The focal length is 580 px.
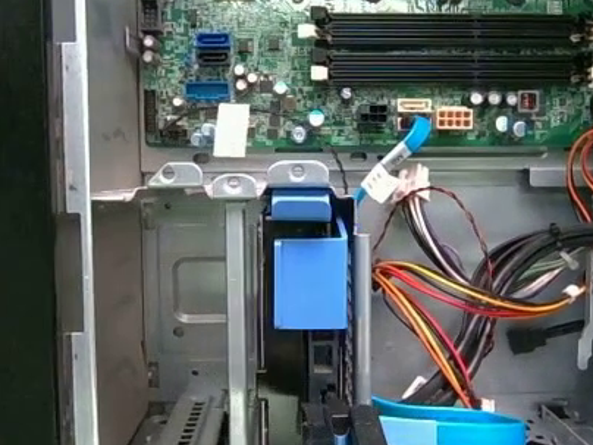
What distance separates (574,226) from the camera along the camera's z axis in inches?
10.47

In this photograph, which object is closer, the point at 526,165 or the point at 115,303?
the point at 115,303

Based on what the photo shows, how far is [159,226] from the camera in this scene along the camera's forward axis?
320mm

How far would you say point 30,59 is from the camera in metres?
0.14

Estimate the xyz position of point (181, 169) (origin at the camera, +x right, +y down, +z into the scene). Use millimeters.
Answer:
(-32, -15, 162)

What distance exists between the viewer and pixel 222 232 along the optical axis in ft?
1.05

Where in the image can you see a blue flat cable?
(448, 431)

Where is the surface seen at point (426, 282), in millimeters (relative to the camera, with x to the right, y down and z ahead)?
(58, 27, 259)

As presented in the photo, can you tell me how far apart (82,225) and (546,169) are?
25.0cm

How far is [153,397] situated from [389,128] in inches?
7.69

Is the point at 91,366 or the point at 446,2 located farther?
the point at 446,2

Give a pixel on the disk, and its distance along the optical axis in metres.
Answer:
(311, 273), 0.167 metres

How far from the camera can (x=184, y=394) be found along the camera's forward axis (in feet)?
1.04

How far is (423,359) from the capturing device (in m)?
0.33

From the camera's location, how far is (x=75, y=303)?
156 millimetres

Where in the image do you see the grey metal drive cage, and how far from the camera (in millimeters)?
[185,290], 323 millimeters

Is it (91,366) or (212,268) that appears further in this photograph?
(212,268)

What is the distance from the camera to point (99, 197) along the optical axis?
161 millimetres

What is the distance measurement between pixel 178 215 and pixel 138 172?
0.106ft

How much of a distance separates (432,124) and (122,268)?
0.17 m
